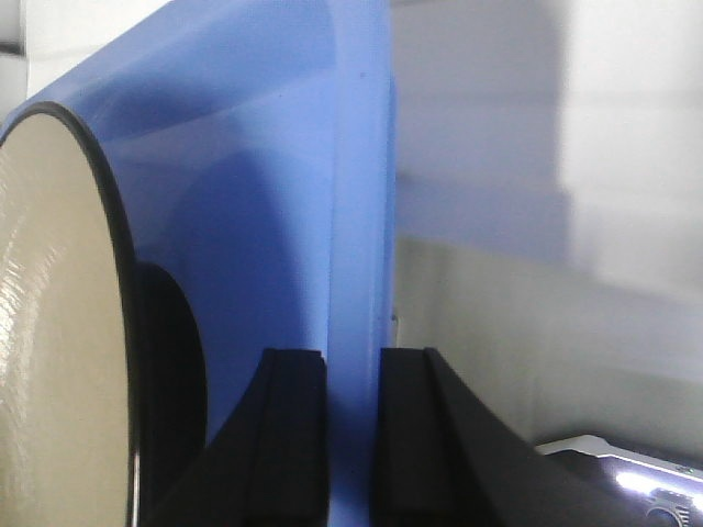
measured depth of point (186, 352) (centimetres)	22.4
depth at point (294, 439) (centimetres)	8.3
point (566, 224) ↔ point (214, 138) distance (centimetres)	13.0
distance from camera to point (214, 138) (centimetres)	20.6
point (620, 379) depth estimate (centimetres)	86.5
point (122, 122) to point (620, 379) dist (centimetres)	85.7
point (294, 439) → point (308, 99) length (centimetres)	11.9
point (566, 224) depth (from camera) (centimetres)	18.3
